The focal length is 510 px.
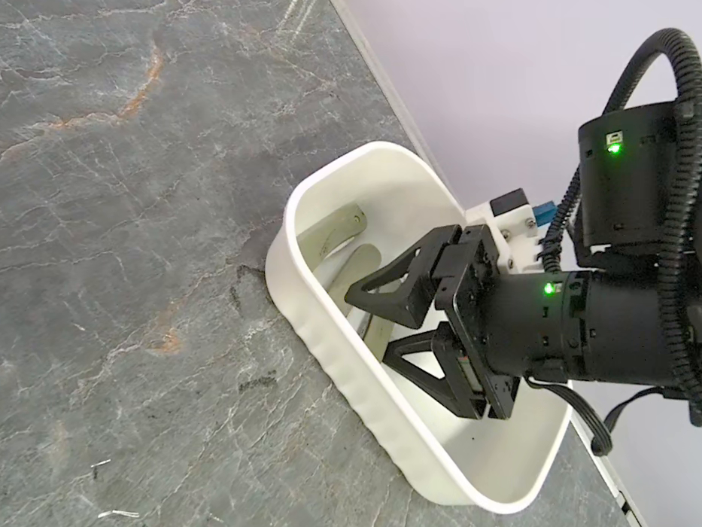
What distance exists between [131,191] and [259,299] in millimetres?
106

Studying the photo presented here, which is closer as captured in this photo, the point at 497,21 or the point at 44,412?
the point at 44,412

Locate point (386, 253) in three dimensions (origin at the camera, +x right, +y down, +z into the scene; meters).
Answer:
(0.030, -0.007, 0.427)

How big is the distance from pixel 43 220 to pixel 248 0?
286 mm

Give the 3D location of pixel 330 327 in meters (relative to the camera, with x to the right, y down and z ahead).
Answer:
(-0.012, 0.037, 0.307)

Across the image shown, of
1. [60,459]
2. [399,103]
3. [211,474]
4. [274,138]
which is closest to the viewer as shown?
[60,459]

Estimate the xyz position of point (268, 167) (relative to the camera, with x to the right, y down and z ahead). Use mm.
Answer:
(-65, -70, 408)

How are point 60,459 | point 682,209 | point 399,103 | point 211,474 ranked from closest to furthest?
point 682,209
point 60,459
point 211,474
point 399,103

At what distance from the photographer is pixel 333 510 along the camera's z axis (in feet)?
1.031

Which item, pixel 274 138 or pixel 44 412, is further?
pixel 274 138

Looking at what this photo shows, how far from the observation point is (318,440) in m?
0.329

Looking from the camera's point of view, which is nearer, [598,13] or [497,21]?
[598,13]

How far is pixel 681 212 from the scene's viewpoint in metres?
0.190

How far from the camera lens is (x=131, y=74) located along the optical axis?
374mm

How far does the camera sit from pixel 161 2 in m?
0.420

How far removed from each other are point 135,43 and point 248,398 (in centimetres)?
26.2

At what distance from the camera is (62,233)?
0.981 ft

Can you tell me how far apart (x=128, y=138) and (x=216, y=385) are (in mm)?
170

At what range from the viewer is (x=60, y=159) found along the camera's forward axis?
31.8 cm

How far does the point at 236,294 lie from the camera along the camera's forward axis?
0.343 meters

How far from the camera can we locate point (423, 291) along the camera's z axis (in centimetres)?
26.8

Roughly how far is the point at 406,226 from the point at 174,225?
0.182 m

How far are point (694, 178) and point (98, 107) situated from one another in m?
0.345
